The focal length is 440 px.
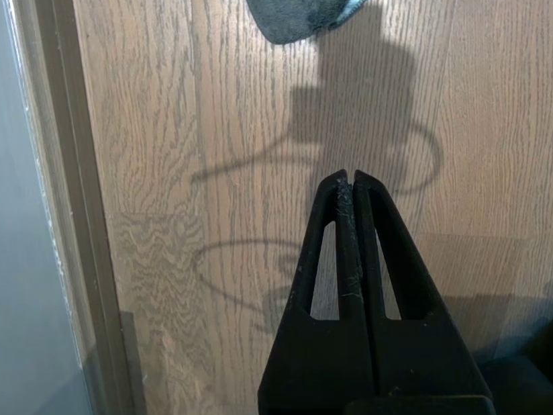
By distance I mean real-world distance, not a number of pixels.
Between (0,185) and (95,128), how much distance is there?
0.424 feet

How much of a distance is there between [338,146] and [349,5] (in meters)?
0.142

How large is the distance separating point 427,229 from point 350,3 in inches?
10.34

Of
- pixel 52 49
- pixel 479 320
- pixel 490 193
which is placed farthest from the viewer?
pixel 479 320

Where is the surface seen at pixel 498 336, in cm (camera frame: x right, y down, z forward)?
(29.3, 17.0, 55.3)

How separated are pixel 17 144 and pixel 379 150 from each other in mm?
348

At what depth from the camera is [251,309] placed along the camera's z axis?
575mm

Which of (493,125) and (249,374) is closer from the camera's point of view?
(493,125)

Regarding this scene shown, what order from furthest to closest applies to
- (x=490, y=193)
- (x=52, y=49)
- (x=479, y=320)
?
1. (x=479, y=320)
2. (x=490, y=193)
3. (x=52, y=49)

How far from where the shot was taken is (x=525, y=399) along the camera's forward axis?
410 millimetres

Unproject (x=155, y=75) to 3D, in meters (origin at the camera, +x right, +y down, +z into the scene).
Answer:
(-0.125, -0.137, 0.468)

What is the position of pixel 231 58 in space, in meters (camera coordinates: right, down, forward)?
(-0.045, -0.152, 0.454)

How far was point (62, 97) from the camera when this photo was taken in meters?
0.440

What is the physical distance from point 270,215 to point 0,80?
0.284 m

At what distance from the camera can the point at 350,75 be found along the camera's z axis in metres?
0.448

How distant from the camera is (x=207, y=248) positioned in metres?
0.545

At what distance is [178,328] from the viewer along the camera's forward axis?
597 millimetres

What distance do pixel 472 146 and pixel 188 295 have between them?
38.8cm

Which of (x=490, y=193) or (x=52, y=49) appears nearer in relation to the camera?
(x=52, y=49)

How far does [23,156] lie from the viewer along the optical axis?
0.416 metres

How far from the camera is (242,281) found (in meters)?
0.559

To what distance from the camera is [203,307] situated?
580mm
